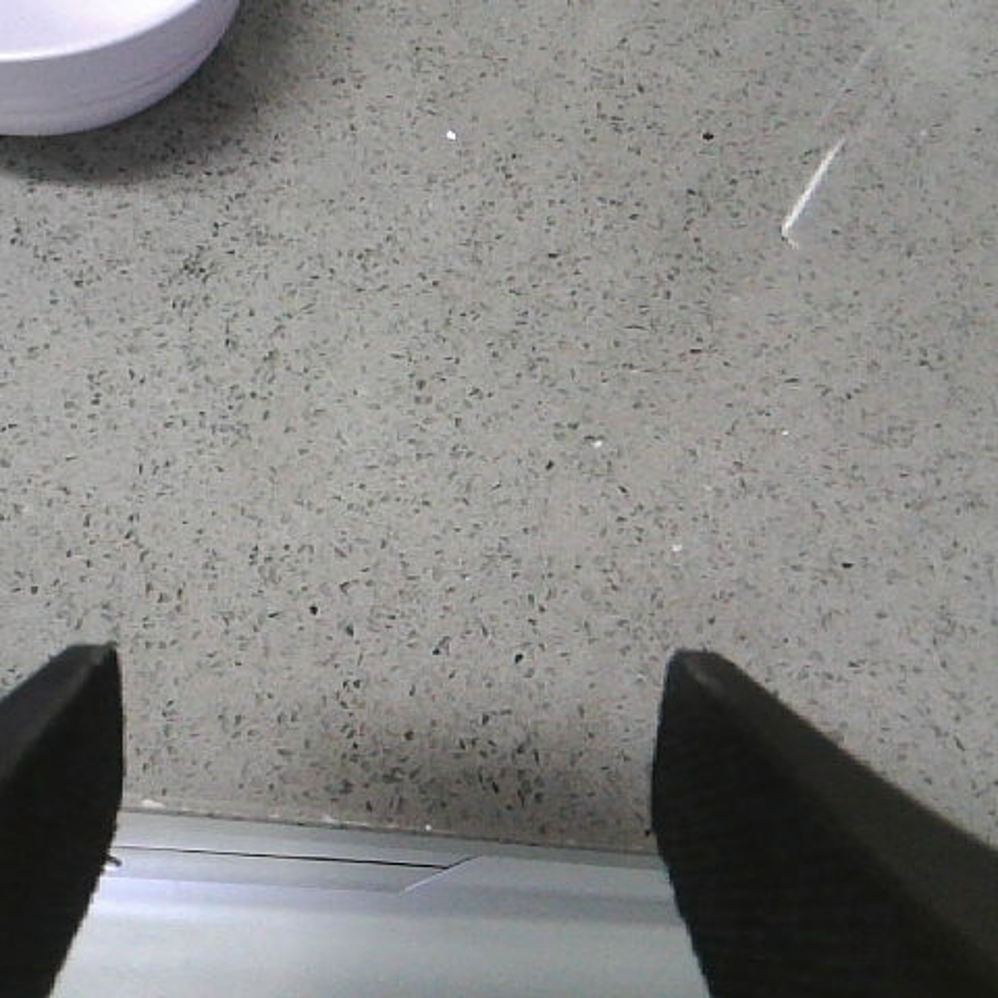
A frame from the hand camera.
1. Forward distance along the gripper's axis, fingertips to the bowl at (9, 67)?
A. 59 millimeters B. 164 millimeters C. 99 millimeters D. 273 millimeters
B
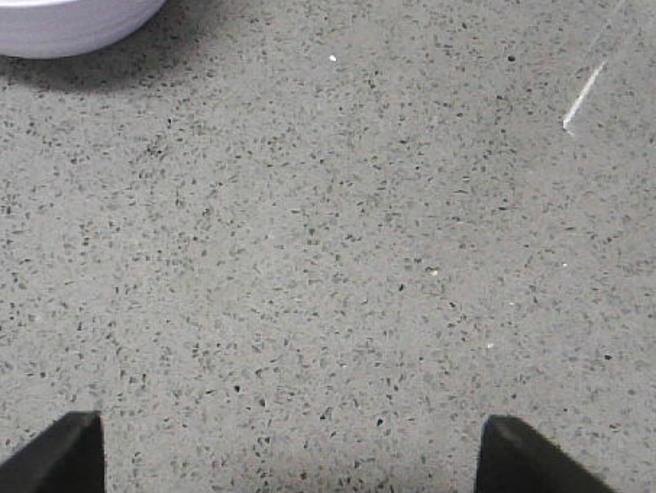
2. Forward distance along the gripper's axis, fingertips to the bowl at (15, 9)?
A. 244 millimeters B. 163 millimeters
B
